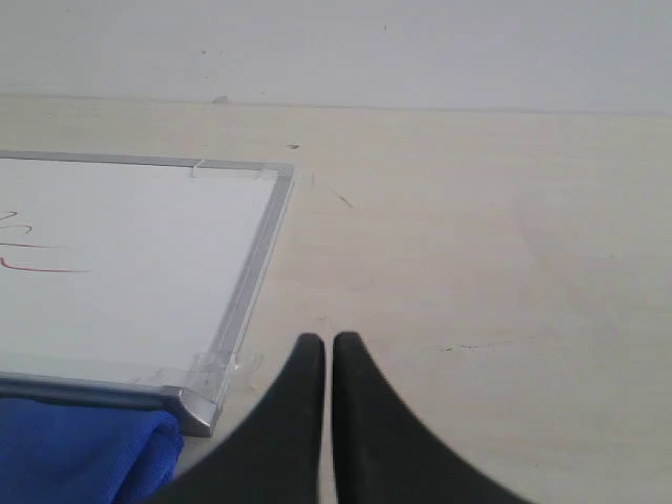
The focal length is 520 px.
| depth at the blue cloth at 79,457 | 24.7 centimeters |
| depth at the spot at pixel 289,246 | 43.3 centimeters |
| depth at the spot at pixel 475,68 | 62.0 centimeters |
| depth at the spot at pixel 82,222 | 46.2 centimeters |
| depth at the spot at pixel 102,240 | 43.9 centimeters |
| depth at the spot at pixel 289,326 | 35.9 centimeters |
